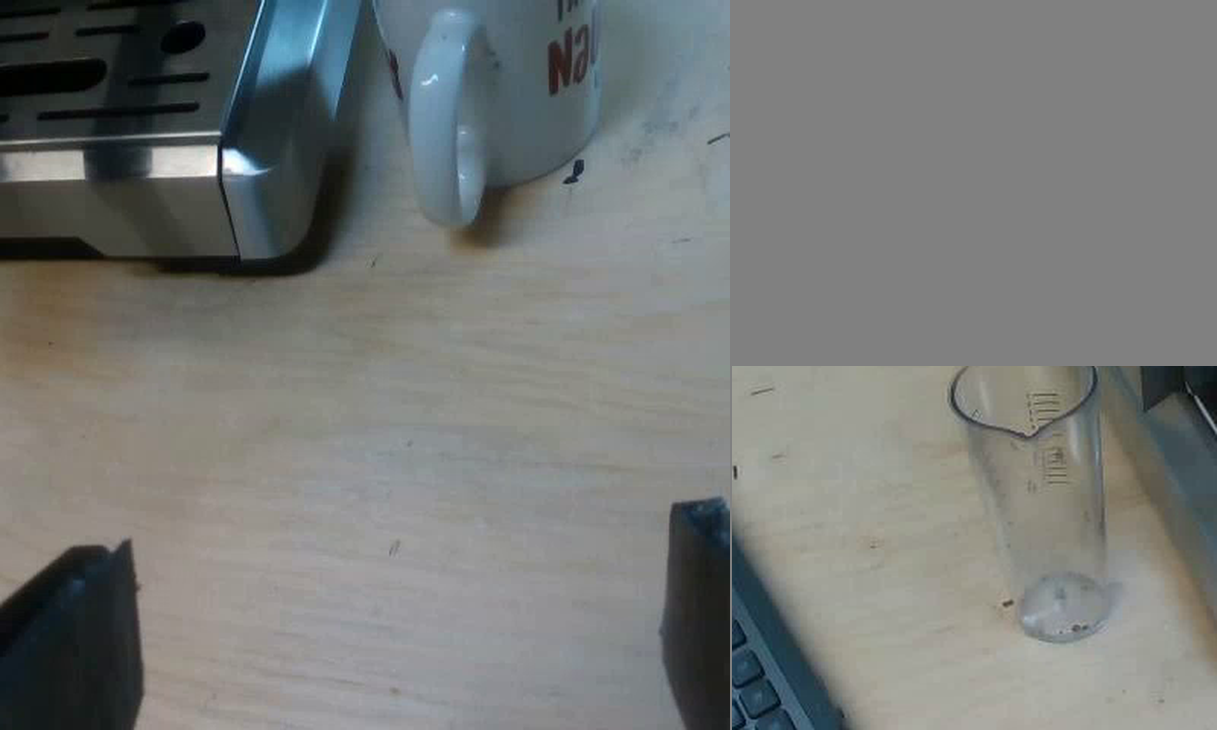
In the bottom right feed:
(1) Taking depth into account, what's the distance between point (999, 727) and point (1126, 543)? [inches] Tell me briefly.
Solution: From point (999, 727) to point (1126, 543) it is 4 inches.
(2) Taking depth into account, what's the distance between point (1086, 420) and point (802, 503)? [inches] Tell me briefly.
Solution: From point (1086, 420) to point (802, 503) it is 8 inches.
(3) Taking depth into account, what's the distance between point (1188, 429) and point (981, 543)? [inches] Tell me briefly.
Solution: From point (1188, 429) to point (981, 543) it is 4 inches.
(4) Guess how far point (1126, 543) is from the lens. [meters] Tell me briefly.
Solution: The z-distance from the camera to point (1126, 543) is 0.48 meters.
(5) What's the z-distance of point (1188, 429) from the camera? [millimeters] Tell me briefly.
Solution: Point (1188, 429) appears at a camera distance of 439 millimeters.
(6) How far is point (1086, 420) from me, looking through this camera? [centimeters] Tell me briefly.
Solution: The camera is separated from point (1086, 420) by 37 centimeters.
